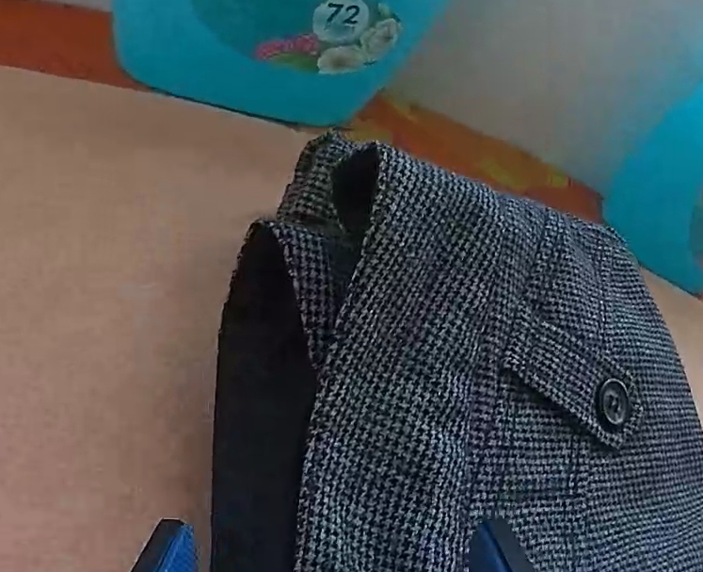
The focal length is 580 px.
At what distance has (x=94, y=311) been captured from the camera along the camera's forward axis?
0.169m

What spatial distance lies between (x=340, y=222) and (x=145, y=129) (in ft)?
0.360

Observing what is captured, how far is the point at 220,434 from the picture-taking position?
0.461ft

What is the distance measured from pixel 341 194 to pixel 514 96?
236mm

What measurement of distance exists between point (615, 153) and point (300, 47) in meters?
0.260

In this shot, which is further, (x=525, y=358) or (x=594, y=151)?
(x=594, y=151)

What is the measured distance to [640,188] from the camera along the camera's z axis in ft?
1.211

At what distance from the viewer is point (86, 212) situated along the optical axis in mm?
192

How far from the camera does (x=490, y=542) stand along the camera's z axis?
98mm

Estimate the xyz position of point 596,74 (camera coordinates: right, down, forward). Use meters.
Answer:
(0.161, -0.146, 0.346)

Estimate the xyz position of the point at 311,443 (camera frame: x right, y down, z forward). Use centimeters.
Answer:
(-0.9, 3.7, 13.2)

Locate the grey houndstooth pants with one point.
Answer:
[468, 510]

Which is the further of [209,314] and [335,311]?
[209,314]

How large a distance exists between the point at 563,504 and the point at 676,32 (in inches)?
12.60

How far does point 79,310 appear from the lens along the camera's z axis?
167 millimetres

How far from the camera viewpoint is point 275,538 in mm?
122

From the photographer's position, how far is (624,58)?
0.335 meters

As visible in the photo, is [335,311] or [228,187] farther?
[228,187]
